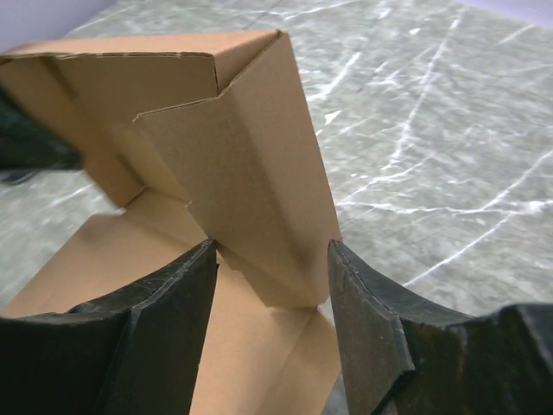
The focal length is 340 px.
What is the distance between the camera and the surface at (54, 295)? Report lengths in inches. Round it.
The camera is 10 inches from the surface at (54, 295).
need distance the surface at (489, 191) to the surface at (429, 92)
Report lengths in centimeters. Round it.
approx 15 centimeters
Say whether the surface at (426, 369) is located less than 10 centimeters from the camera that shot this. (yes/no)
Yes
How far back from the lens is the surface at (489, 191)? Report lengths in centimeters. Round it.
Its depth is about 34 centimeters.
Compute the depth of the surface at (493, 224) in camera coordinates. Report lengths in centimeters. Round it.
The camera is 32 centimeters from the surface at (493, 224).
